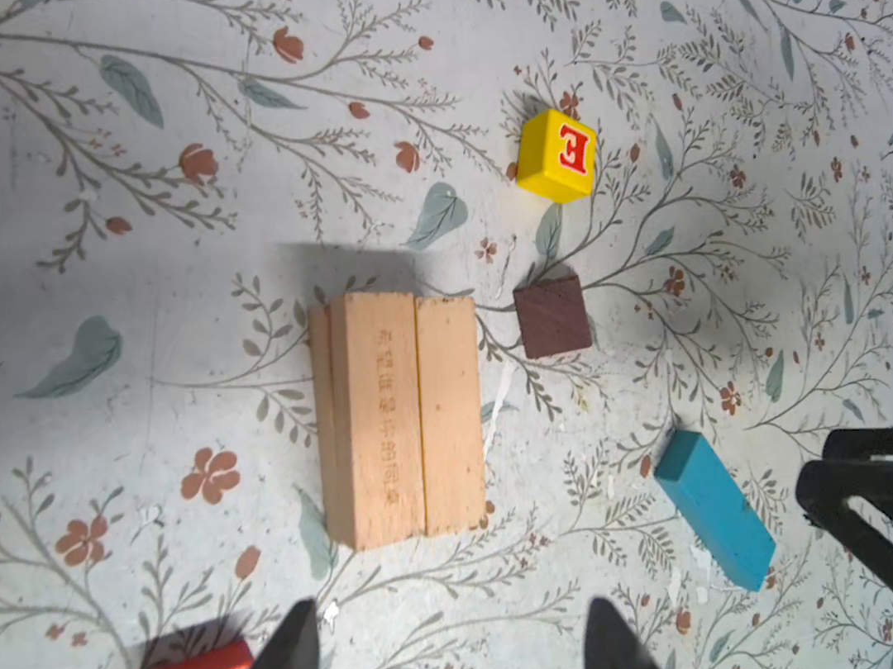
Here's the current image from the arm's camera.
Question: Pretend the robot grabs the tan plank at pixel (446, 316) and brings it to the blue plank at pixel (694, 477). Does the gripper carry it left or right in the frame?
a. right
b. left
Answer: a

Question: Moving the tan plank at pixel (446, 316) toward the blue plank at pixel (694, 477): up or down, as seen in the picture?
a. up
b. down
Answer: b

